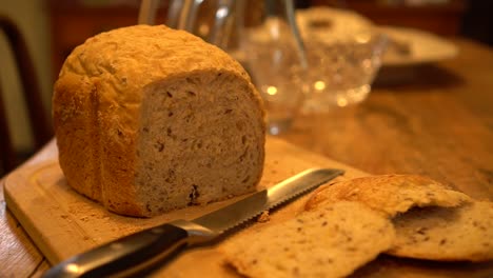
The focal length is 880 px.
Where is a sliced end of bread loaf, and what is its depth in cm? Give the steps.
Position in the image: (198, 141)
Endpoints: (152, 214), (237, 76)
Size in the image = √((237 - 152)² + (214 - 76)²) = 162 px
Real size ≈ 13.2 cm
Depth = focal length × real size / size in the image = 880 × 13.2 / 162 = 71.7 cm
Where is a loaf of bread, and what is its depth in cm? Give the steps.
Position in the image: (156, 122)
Endpoints: (53, 97), (263, 147)
Size in the image = √((263 - 53)² + (147 - 97)²) = 216 px
Real size ≈ 17.4 cm
Depth = focal length × real size / size in the image = 880 × 17.4 / 216 = 70.9 cm
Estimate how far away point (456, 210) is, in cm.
67.3
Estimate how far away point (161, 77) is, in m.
0.677
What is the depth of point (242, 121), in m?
0.739
